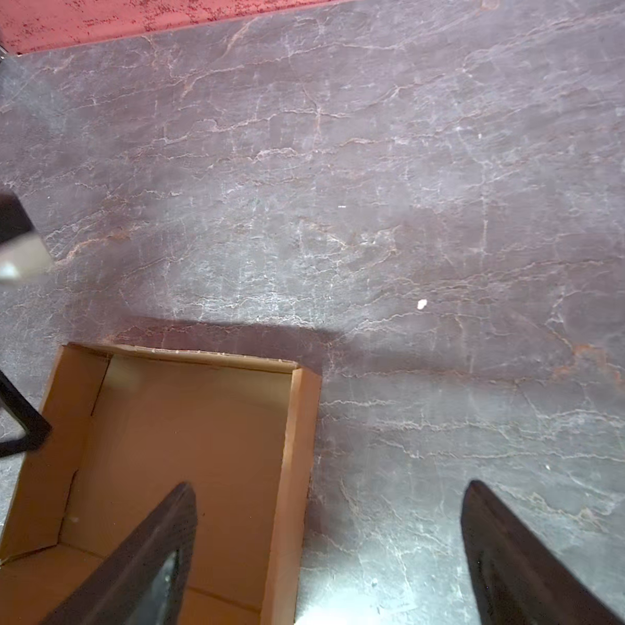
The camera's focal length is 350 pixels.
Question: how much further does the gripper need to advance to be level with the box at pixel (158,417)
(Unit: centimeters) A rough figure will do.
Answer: 15

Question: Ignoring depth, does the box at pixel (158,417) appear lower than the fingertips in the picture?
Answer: no

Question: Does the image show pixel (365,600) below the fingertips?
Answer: yes

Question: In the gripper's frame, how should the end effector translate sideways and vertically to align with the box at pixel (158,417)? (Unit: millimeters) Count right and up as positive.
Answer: (-127, -112)

